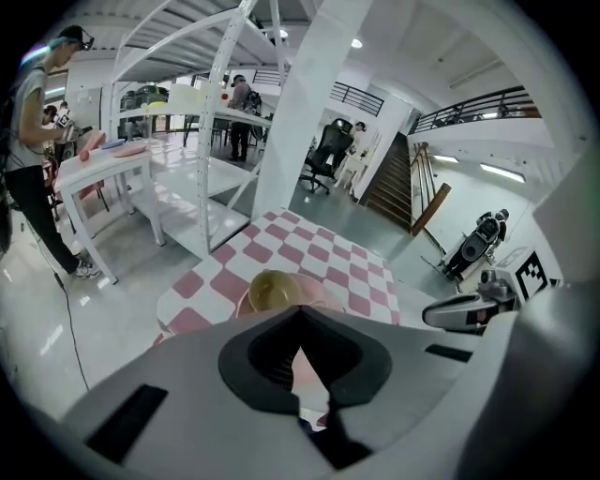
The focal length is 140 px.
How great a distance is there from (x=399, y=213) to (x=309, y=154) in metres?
2.270

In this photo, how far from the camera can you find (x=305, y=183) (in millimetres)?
2497

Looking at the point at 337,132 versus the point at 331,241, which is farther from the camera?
the point at 337,132

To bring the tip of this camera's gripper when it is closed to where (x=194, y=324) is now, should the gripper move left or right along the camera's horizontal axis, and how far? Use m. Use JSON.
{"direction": "left", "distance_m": 0.210}

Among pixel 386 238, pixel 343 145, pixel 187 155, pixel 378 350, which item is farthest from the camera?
pixel 386 238

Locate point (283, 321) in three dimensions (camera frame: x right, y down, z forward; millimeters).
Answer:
(-8, 51, 79)

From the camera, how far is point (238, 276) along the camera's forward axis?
1.124 feet

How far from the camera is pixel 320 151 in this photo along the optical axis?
5.984 ft

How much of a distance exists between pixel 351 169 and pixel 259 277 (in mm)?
3178

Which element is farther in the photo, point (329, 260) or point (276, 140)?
point (276, 140)

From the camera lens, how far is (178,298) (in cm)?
23.8

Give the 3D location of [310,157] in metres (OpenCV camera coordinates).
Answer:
(0.209, -1.195, 1.939)

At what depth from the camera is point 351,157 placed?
102.78 inches

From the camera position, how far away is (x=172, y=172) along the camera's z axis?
2.265ft

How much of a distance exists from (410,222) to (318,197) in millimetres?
2200

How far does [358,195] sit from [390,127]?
147.7 centimetres

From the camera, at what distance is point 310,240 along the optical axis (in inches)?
22.07

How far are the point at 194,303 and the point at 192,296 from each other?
0.017 metres

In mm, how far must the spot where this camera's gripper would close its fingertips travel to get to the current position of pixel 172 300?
309

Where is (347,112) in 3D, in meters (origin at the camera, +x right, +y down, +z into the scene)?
(1.991, -4.964, 4.291)

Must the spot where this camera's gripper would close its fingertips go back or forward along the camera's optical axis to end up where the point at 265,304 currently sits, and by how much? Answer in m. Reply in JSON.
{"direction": "forward", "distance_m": 0.190}

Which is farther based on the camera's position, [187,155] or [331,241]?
[187,155]

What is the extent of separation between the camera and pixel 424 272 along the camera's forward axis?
5.520 ft

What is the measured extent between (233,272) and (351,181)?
3449 millimetres

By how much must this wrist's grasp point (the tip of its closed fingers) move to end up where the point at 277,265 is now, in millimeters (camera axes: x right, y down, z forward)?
(-64, 30, 303)

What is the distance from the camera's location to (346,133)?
1.624 m

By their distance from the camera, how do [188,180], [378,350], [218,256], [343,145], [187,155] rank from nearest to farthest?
[378,350], [218,256], [188,180], [187,155], [343,145]
